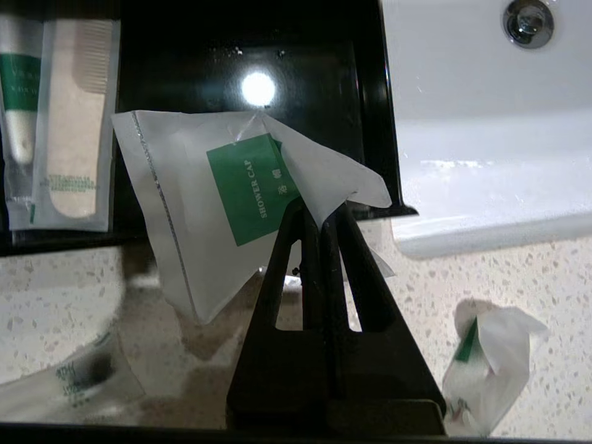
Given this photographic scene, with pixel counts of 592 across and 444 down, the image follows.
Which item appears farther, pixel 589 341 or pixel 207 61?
pixel 589 341

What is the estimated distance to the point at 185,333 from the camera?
22.0 centimetres

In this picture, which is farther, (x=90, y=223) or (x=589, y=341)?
(x=589, y=341)

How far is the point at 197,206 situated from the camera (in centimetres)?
13.1

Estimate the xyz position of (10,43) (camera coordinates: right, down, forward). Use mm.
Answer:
(-142, -89, 192)

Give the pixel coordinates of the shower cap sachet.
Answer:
[220,210]

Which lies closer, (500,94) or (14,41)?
(14,41)

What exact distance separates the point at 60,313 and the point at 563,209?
0.441 metres

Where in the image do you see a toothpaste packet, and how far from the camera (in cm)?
[16, 105], 19.3 cm

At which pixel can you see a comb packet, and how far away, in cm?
[75,123], 20.2 cm

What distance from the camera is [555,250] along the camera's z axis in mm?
253

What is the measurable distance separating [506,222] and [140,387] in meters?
0.349

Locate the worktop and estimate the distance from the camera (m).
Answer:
[10,308], 0.208 m

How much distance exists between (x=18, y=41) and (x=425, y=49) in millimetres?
348

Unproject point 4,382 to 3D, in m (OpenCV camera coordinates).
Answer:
(-0.156, 0.086, 0.204)

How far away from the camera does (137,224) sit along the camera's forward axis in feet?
0.699

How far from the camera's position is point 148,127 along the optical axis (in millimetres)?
133

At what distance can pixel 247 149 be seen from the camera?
0.414 feet

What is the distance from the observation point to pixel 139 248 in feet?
0.723

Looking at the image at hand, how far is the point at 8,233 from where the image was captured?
197 millimetres

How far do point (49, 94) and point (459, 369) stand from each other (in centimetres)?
27.1
